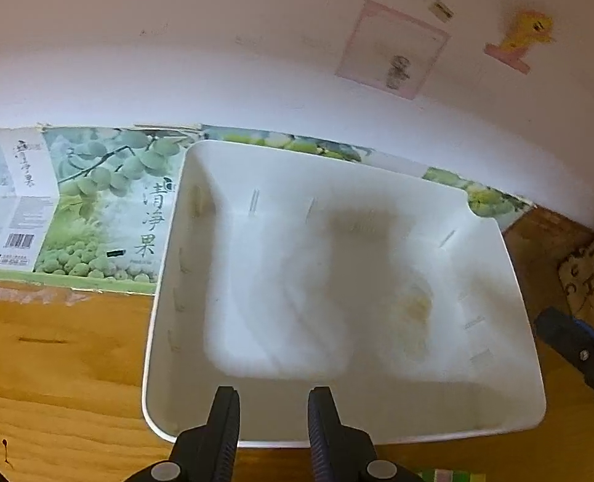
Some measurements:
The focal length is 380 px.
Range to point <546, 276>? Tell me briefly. Point <546, 276> appears at a camera distance of 473 millimeters.
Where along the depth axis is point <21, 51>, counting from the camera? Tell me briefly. The camera's distance to point <21, 51> comes out to 215 millimeters.
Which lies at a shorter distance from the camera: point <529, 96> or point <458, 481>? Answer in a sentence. Looking at point <529, 96> and point <458, 481>, what sits nearer the lens is point <458, 481>.
